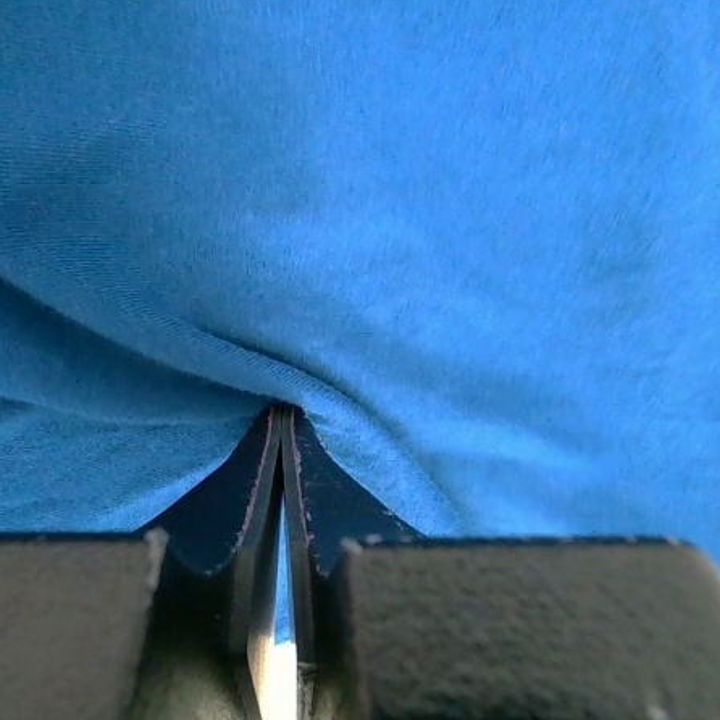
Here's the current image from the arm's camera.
- lateral correction for the blue cloth seen at (460, 202) (cm; use signs: + is left): -3.6
- end effector to the blue cloth seen at (460, 202) axial (cm): 2.1
